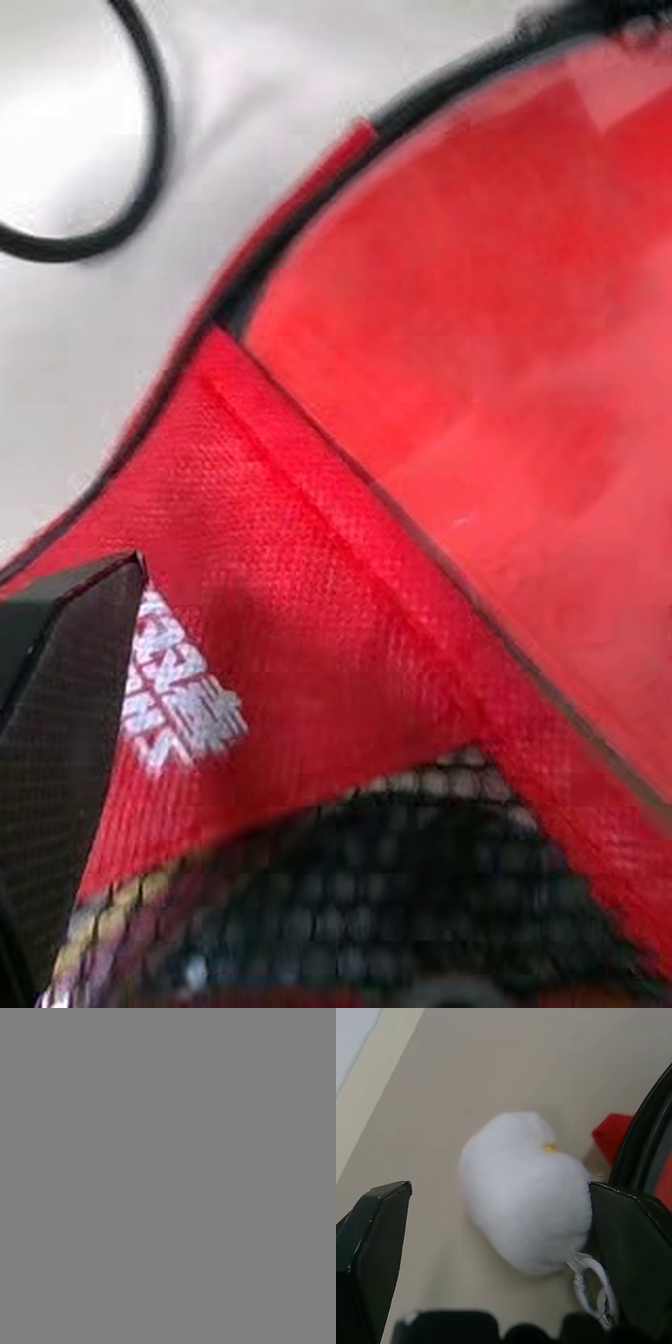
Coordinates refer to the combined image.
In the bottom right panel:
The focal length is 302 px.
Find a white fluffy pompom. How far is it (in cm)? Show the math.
Location: (525, 1211)
Opposite edges: (476, 1133), (615, 1297)
Size in pixels = √((615 − 476)² + (1297 − 1133)²) = 215 px
Actual size ≈ 7.8 cm
Distance = focal length × actual size / size in pixels = 302 × 7.8 / 215 = 11.0 cm
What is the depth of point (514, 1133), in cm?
12.0
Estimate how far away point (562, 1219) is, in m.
0.103
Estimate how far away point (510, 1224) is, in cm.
10.6
